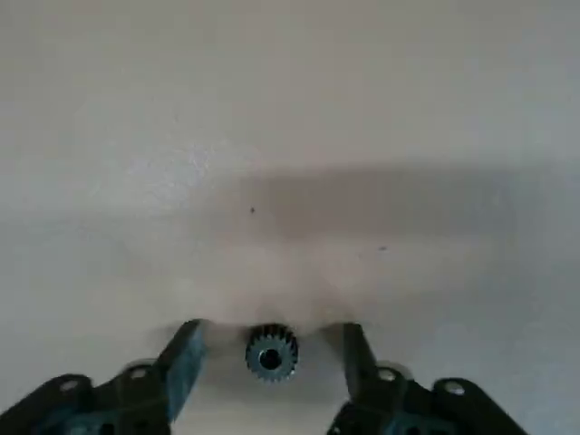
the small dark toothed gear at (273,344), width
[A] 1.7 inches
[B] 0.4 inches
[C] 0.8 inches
[C] 0.8 inches
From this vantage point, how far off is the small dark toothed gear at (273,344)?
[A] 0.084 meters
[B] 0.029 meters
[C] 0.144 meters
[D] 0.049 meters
[C] 0.144 meters
